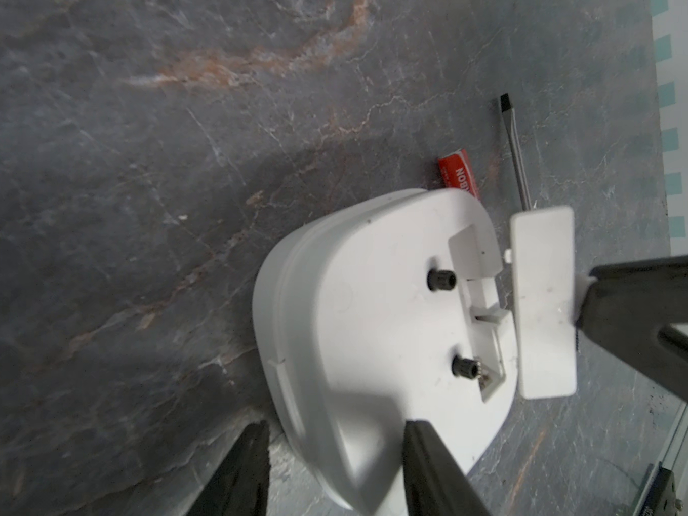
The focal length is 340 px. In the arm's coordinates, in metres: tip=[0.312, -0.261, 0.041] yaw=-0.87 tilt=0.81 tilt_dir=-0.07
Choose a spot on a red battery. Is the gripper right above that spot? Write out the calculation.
Red battery: at (455, 167)
Going straight down, the gripper lands at: (330, 444)
Gap right in the image ≈ 0.084 m
Gap up in the image ≈ 0.093 m
Image right, in the arm's axes = (cos(yaw), sin(yaw)) = (cos(-0.87), sin(-0.87)) = (0.645, -0.764)
Image up, in the arm's axes = (-sin(yaw), cos(yaw)) = (0.764, 0.645)
Move = gap right × image right + gap up × image up = 0.084 × (0.645, -0.764) + 0.093 × (0.764, 0.645) = (0.125, -0.004) m
Target = tip + move = (0.312, -0.261) + (0.125, -0.004) = (0.437, -0.265) m
Length of the move = √(0.125² + (-0.004)²) = 0.125 m
Lined up (within 0.02 m)? 0.125 ≥ 0.02, so no
